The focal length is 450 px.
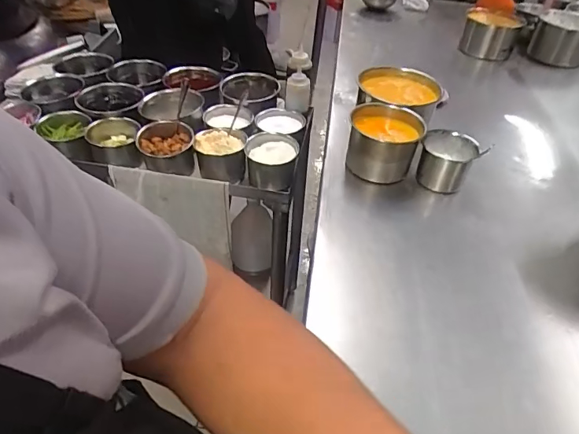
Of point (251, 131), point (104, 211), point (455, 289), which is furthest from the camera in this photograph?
point (251, 131)

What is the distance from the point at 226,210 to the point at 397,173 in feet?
1.265

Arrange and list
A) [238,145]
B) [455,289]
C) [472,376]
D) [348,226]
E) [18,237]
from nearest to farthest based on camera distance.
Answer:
[18,237]
[472,376]
[455,289]
[348,226]
[238,145]

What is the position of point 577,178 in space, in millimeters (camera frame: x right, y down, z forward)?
(718, -97, 1120)

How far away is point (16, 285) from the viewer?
178mm

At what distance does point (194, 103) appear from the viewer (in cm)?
117.7

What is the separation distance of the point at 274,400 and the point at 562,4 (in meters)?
2.277

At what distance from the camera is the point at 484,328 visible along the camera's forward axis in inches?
26.77

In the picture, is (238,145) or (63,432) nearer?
(63,432)

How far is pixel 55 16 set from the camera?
73.15 inches

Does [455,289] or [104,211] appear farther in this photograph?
[455,289]

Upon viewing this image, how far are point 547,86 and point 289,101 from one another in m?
1.088

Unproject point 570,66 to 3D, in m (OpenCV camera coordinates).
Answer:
(1.043, -0.559, 1.667)

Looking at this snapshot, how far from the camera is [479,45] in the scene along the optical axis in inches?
64.13

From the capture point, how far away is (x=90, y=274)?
0.826 ft

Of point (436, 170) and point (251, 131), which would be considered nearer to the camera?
point (436, 170)

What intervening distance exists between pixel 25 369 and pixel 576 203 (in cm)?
110.3

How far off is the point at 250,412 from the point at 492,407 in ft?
1.591

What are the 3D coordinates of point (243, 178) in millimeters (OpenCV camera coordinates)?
(-109, -91, 1067)

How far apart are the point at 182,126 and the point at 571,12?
1677 millimetres

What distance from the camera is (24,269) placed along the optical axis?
0.601 ft

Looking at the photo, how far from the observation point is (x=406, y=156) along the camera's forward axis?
927mm

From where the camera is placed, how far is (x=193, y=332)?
311mm
